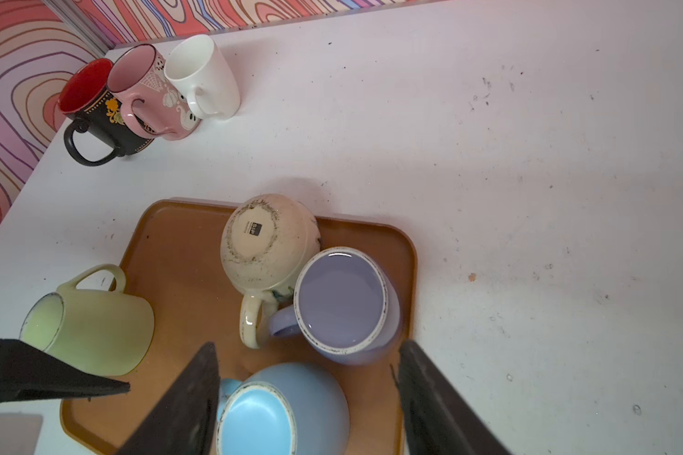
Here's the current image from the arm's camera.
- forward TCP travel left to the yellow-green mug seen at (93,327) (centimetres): 16.0
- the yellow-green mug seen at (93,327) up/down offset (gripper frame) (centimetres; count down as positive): 18.2
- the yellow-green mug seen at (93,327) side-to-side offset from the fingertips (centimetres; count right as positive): -22.2
